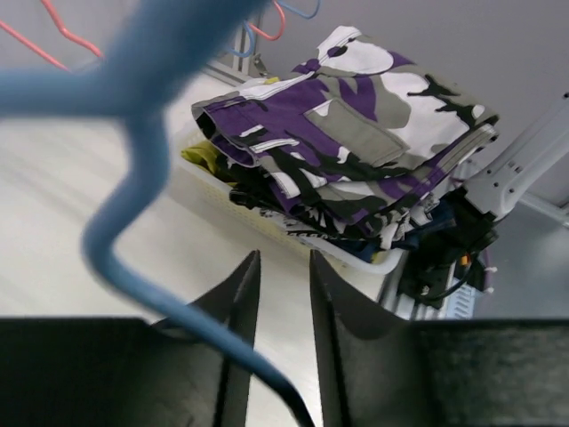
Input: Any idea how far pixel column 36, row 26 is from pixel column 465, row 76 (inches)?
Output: roughly 30.7 inches
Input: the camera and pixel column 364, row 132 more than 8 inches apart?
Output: yes
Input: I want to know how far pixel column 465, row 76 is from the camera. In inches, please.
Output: roughly 25.5 inches
